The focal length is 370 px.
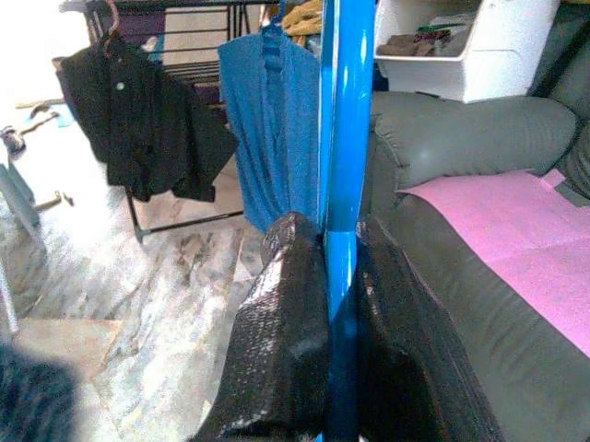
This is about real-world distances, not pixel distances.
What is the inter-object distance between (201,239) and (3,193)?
591 millimetres

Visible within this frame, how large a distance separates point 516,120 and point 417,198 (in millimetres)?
364

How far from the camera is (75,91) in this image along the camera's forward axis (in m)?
0.855

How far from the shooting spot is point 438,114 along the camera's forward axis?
34.90 inches

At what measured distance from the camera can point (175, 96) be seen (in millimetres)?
801

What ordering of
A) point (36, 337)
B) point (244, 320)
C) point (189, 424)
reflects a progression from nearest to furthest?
point (244, 320)
point (189, 424)
point (36, 337)

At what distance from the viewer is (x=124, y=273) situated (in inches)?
46.29

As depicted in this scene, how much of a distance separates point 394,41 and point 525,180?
52.7 centimetres

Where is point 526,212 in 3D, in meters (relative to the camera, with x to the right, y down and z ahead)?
(0.472, -0.013, 0.759)

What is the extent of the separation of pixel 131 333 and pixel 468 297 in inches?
33.05

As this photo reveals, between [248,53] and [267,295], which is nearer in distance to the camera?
[267,295]

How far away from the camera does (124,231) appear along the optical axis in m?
1.343

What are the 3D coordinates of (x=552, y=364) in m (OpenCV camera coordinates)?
(0.377, 0.214, 0.546)

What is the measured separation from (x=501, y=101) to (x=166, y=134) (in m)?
0.838

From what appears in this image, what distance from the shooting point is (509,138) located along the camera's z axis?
884mm

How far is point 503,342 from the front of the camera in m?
0.613

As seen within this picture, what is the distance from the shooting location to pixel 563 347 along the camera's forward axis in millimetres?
532

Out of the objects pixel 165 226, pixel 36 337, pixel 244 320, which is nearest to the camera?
pixel 244 320

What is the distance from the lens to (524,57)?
97.5 centimetres

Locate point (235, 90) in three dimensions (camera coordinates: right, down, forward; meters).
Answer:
(-0.162, -0.341, 0.992)

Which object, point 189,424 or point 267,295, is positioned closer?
point 267,295

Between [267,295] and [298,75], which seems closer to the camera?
[267,295]
